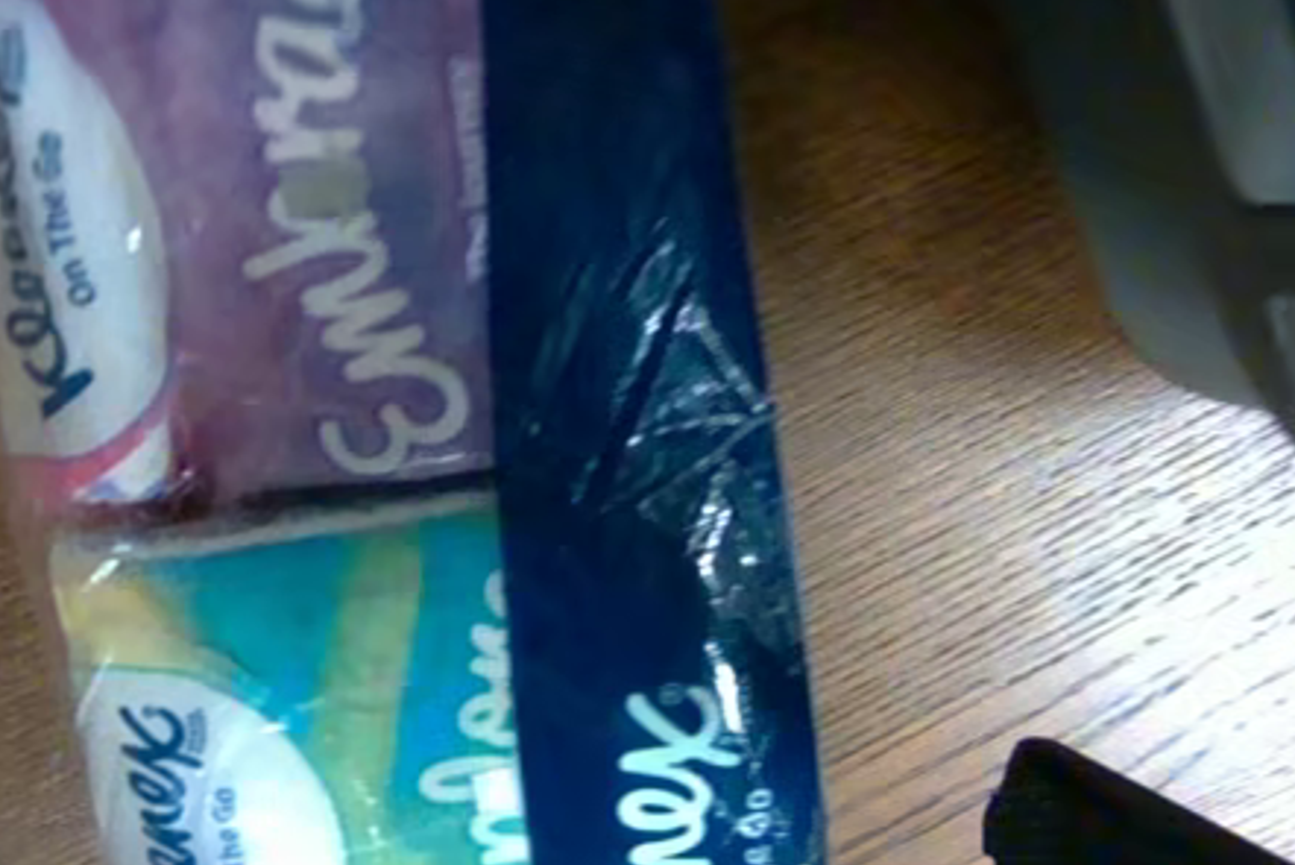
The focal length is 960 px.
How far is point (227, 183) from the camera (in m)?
0.073
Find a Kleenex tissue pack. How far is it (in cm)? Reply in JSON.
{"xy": [326, 168], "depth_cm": 7.3}
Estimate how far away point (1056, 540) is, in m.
0.151
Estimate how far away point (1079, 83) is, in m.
0.118
